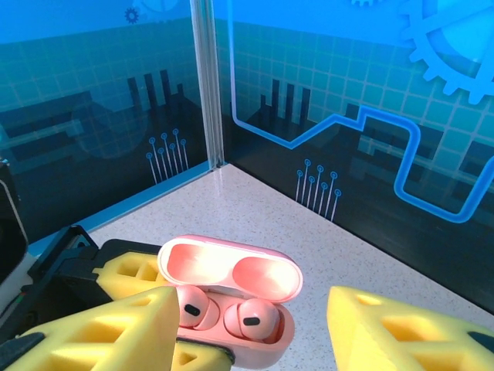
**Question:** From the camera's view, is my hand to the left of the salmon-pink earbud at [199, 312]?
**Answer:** no

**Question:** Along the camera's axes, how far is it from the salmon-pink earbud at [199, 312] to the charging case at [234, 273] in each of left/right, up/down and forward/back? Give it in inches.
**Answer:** right: 0.5, up: 0.5, forward: 0.3

